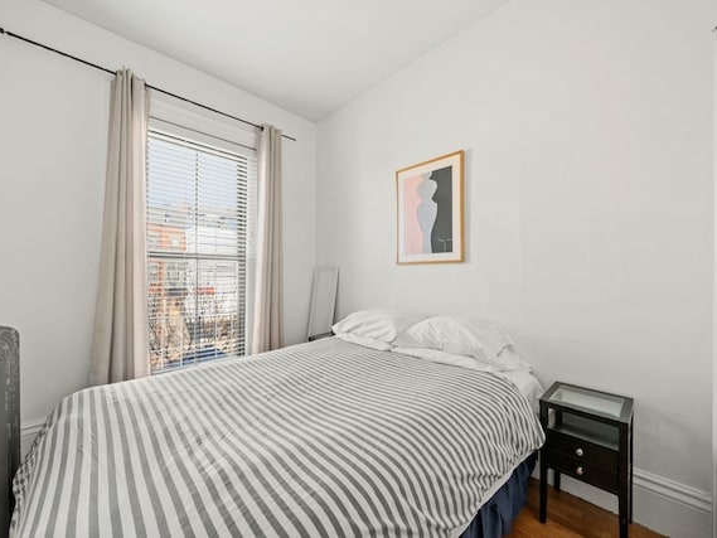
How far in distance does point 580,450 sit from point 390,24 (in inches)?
110

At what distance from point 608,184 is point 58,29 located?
3.48 m

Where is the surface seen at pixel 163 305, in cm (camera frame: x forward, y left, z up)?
(250, 156, -29)

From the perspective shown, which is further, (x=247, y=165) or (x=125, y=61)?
(x=247, y=165)

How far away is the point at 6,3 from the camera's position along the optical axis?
6.24 feet

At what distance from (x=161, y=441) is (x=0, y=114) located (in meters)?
2.27

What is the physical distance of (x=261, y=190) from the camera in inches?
117

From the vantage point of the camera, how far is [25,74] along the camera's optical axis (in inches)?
77.4

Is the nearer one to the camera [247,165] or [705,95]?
[705,95]

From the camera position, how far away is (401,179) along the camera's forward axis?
258cm

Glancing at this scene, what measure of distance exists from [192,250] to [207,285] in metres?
0.33

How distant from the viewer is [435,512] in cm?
91

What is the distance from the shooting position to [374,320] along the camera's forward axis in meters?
2.33

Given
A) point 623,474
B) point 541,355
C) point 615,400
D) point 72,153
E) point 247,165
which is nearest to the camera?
point 623,474

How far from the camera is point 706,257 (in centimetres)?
133

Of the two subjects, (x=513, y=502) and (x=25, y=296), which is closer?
(x=513, y=502)

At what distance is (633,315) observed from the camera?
1505mm

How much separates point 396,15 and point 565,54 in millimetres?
1108

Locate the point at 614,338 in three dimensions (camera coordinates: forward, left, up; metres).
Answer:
(1.56, -1.34, -0.36)

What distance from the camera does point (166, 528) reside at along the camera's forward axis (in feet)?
2.18

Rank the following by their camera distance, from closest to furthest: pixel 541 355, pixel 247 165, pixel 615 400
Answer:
1. pixel 615 400
2. pixel 541 355
3. pixel 247 165

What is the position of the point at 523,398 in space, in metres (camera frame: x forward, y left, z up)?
(1.49, -0.82, -0.64)

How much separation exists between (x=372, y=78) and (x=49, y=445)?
3105 mm
